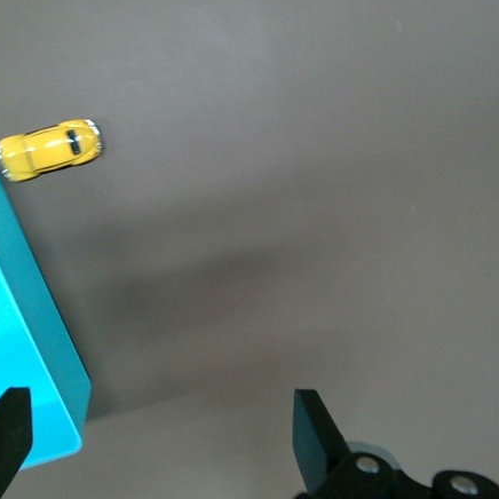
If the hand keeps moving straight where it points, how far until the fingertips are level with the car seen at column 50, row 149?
31.4 cm from the fingertips.
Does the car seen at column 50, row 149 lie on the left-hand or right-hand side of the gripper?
Left.
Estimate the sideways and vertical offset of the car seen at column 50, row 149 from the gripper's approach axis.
It's 13.9 cm left and 11.9 cm up in the gripper's frame.
